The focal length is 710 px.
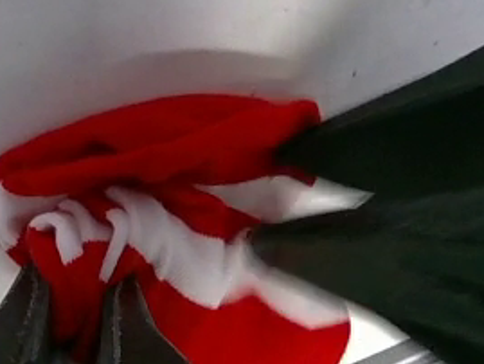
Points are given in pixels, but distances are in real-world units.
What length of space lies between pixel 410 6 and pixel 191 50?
0.191 feet

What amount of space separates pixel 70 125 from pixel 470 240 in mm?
76

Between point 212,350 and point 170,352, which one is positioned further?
point 212,350

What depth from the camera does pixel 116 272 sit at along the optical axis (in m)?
0.13

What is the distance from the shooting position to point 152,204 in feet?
0.47

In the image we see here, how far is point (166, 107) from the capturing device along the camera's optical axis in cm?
14.7

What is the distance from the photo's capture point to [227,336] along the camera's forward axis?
0.532ft

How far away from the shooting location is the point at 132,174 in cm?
14.3

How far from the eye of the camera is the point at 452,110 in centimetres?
14.4

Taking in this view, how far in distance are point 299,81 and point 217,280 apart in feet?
0.16

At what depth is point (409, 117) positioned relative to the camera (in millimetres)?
149

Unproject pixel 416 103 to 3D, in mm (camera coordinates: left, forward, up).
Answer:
(-34, 147, 15)

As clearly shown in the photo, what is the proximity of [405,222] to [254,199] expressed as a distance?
5.0 centimetres

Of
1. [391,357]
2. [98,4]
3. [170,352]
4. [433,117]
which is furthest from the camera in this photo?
[391,357]

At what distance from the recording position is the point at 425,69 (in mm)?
192

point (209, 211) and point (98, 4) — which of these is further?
point (209, 211)

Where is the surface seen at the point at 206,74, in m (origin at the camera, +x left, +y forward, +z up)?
(0.008, 0.150, 0.023)
